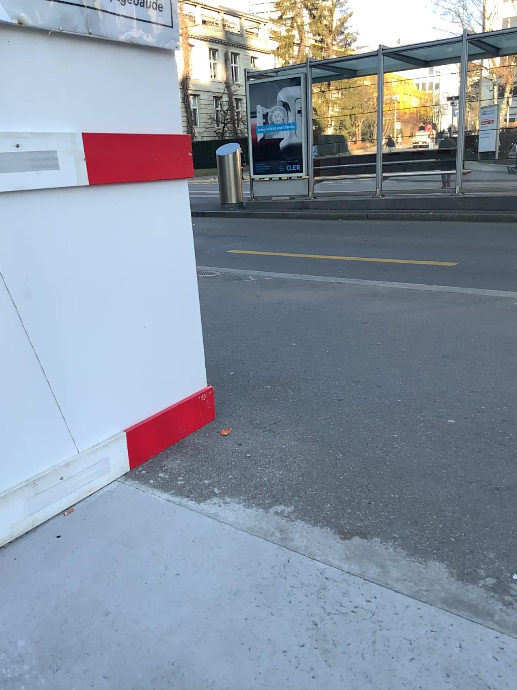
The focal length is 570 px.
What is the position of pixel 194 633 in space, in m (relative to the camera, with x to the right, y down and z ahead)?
(-0.14, 0.66, 1.27)

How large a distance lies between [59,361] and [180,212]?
70cm

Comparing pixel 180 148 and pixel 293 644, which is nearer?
pixel 293 644

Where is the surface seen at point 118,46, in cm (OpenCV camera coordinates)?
(-42, -88, 173)

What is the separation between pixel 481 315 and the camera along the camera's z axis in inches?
149

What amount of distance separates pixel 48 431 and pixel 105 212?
686mm

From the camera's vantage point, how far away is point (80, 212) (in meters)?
1.70

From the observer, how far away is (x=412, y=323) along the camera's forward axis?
3656 mm

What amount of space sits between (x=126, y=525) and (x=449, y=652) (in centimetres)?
94

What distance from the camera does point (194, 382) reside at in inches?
88.8

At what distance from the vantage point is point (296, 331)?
359 centimetres

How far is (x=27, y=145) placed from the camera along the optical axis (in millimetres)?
1505

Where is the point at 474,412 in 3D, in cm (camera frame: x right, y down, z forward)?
(88, 31, 234)

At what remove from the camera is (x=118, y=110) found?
5.84 feet

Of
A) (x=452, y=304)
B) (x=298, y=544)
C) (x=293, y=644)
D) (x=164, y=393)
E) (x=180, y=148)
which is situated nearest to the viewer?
(x=293, y=644)

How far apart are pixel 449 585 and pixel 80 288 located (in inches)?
51.0

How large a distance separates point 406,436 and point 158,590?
113 cm

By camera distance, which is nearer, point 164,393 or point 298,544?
point 298,544

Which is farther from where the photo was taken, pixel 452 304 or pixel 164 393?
pixel 452 304

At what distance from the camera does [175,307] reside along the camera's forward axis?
2.11m

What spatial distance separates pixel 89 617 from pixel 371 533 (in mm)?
766

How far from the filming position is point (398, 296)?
14.4ft

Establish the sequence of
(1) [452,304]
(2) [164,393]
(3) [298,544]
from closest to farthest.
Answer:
(3) [298,544]
(2) [164,393]
(1) [452,304]
